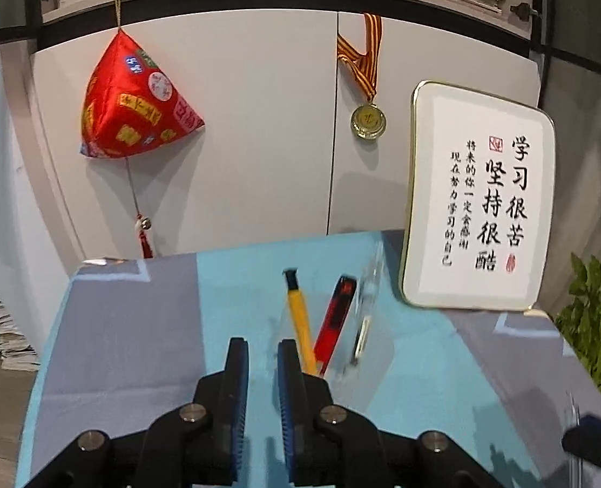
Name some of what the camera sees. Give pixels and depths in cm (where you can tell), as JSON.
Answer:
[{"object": "cup", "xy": [364, 345]}, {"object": "yellow knife", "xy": [299, 315], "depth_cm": 20.2}, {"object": "red knife", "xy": [336, 323], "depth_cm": 21.7}]

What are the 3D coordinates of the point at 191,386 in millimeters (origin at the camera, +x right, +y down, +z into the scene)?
(-91, 121, 252)

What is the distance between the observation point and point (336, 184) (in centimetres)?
63.5

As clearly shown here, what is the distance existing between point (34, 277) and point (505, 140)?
813 mm

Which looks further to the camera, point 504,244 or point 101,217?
point 101,217

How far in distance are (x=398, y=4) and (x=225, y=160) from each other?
0.438m

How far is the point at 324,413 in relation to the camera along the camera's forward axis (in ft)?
0.253

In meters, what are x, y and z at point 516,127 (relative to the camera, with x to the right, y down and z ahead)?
(0.246, -0.133, 0.299)

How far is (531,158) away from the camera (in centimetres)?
30.4

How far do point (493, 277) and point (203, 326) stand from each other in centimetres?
31.9

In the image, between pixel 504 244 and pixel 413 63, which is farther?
pixel 413 63

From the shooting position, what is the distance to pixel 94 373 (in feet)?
0.807

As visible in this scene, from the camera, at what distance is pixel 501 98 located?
0.296 metres

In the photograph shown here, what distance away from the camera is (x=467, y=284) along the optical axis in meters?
0.332

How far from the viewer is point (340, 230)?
0.701m

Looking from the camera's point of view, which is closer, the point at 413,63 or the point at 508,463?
the point at 508,463

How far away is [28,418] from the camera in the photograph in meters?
0.189

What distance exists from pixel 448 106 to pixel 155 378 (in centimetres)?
38.9
